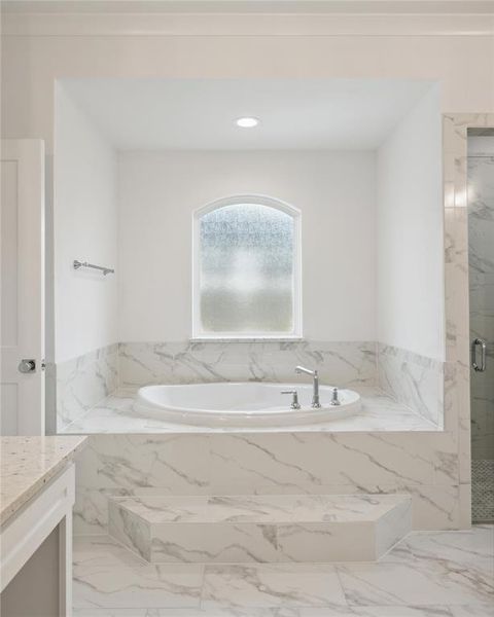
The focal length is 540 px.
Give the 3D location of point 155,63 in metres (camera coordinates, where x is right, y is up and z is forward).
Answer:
(-0.48, 1.30, 2.83)

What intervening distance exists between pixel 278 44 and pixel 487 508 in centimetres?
285

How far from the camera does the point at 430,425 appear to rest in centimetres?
296

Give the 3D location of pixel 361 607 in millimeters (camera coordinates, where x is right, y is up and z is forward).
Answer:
(456, -1187, 2129)

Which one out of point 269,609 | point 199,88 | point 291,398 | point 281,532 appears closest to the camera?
point 269,609

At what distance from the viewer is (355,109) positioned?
328 cm

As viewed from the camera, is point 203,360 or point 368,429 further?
point 203,360

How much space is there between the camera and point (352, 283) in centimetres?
421

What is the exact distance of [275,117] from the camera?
3.41 m

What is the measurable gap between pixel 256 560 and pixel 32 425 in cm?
126

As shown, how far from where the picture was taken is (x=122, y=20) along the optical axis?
2809mm

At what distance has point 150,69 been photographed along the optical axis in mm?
2834

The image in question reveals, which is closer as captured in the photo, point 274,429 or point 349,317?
point 274,429

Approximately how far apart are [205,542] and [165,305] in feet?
6.80

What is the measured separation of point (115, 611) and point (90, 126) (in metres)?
2.77

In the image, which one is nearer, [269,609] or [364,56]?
[269,609]

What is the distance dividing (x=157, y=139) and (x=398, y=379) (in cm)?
239

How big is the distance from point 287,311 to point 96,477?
207 cm

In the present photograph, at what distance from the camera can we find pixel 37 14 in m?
2.79

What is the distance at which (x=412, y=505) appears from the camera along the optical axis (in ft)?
9.19

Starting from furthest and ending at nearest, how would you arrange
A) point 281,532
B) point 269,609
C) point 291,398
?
point 291,398 > point 281,532 > point 269,609

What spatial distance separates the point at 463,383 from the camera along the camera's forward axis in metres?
2.84

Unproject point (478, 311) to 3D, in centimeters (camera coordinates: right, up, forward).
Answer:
(176, -2, 407)
